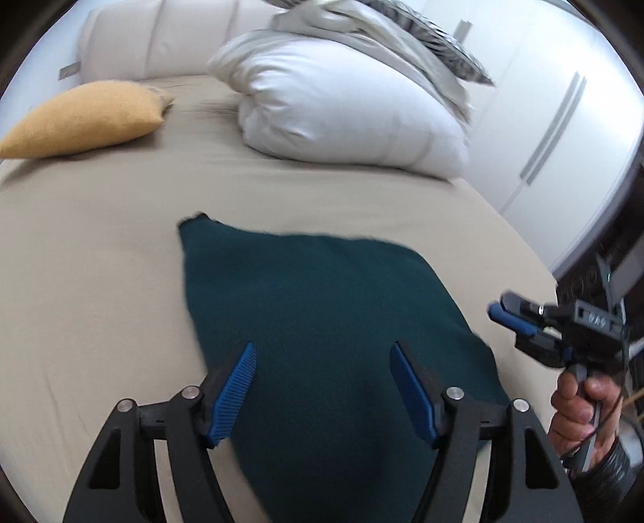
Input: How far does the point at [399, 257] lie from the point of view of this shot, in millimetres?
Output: 252 mm from the camera.
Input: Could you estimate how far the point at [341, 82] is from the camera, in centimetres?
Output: It's 28.2 cm away.
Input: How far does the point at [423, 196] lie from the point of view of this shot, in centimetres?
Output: Its depth is about 45.2 cm.
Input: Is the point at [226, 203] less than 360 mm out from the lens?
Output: Yes.
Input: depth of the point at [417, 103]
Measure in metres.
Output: I'd say 0.349 m.
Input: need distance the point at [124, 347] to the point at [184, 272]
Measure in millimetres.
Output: Roughly 81 mm in a straight line.
